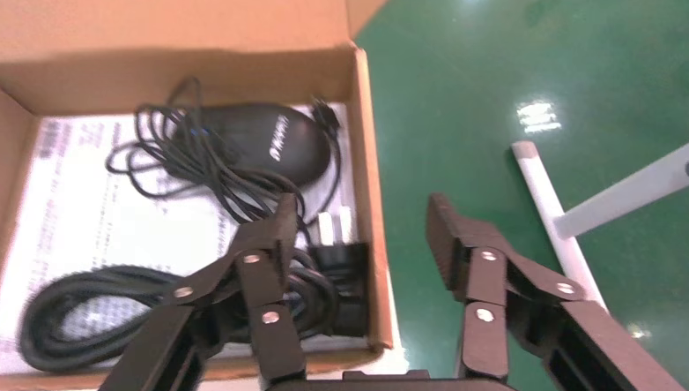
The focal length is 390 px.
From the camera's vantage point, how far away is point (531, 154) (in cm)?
117.5

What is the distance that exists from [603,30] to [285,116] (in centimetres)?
160.5

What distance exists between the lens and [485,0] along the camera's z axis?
140.9 centimetres

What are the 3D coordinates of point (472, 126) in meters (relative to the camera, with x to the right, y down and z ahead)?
(0.410, -0.220, 1.233)

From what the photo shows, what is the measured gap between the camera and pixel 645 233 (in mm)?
1140

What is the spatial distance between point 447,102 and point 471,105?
82 millimetres

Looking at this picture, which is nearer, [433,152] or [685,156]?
[685,156]

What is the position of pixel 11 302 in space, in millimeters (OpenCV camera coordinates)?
(-208, 67, 236)

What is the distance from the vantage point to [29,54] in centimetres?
24.0

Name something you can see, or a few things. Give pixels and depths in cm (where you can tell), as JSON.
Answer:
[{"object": "cable coil", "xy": [99, 326]}, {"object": "black adapter", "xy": [265, 139], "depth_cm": 24.8}, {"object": "sheet", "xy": [62, 201], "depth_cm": 26.0}]

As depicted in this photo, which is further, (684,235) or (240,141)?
(684,235)

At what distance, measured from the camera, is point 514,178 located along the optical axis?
3.883 ft

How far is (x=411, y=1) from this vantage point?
138.6 cm

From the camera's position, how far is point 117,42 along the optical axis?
0.243m

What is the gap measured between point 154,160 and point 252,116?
0.076 m

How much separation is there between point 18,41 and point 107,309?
17.9cm

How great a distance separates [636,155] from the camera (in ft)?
4.053

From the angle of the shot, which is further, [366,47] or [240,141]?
[366,47]
